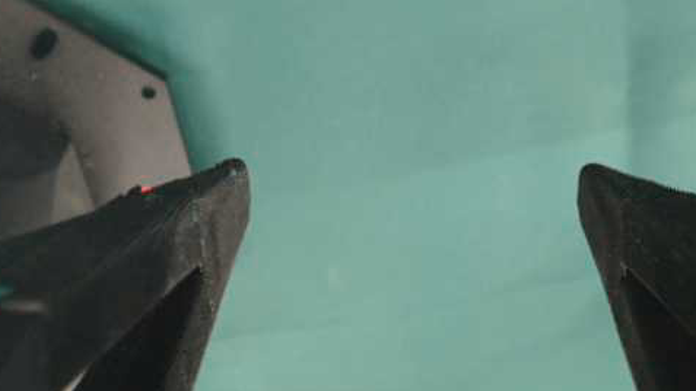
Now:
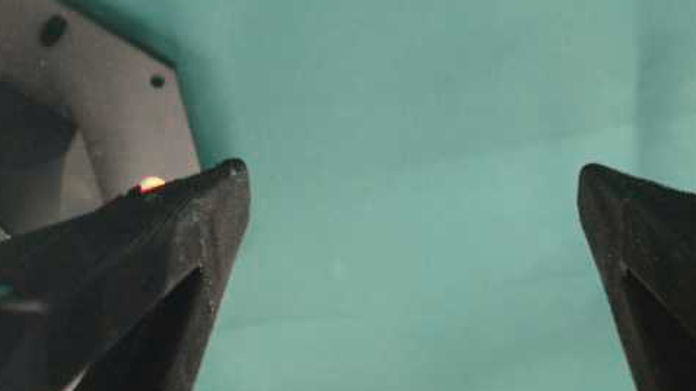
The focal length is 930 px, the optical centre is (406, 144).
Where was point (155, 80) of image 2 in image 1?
[146, 92]
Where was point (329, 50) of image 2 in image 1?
[319, 58]
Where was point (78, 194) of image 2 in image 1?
[70, 206]
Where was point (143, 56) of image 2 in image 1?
[134, 67]
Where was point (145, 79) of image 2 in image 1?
[136, 91]
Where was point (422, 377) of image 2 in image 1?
[419, 383]
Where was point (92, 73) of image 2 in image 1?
[83, 85]
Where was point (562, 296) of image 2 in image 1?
[558, 301]
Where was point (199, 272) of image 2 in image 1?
on the gripper
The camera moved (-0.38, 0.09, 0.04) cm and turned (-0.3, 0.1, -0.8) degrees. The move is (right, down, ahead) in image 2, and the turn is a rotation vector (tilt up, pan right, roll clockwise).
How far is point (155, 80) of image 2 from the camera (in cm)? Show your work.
Same point in image 1: (146, 92)
Lens distortion: small
With the camera's turn undone = (146, 92) rotated by (0.3, -0.1, 0.8) degrees = (145, 83)
Disparity in x = 145 − 155 = -10 px
Pixels from centre = 145 − 406 = -261 px
Depth = (focal length × move right − pixels from centre × move ahead) ÷ disparity = (930 × (-0.38) − (-261) × 0.04) ÷ (-10) = (-353.4 − (-10.44)) ÷ (-10) = -342.96 ÷ (-10) = 34.3 cm
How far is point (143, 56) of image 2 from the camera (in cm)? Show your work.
Same point in image 1: (134, 67)
Lens distortion: small
With the camera's turn undone = (134, 67) rotated by (0.3, -0.1, 0.8) degrees = (133, 58)
Disparity in x = 133 − 143 = -10 px
Pixels from centre = 133 − 406 = -273 px
Depth = (focal length × move right − pixels from centre × move ahead) ÷ disparity = (930 × (-0.38) − (-273) × 0.04) ÷ (-10) = (-353.4 − (-10.92)) ÷ (-10) = -342.48 ÷ (-10) = 34.2 cm
